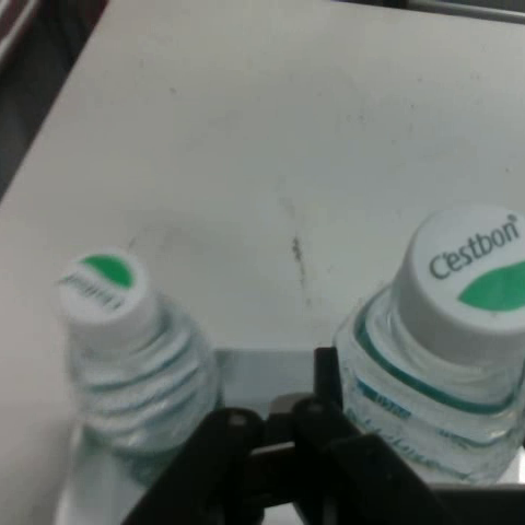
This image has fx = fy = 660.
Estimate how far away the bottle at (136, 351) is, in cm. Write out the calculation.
Real span ≈ 5.4 cm
Opposite edges: (68, 367), (203, 336)
Span in pixels = sqrt((203 - 68)^2 + (367 - 336)^2) = 139 px
Distance from the camera = focal length * real span / span in pixels = 660 * 5.4 / 139 = 25.6 cm
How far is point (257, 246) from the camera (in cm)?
46.1
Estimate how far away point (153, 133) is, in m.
0.515
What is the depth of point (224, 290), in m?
0.442
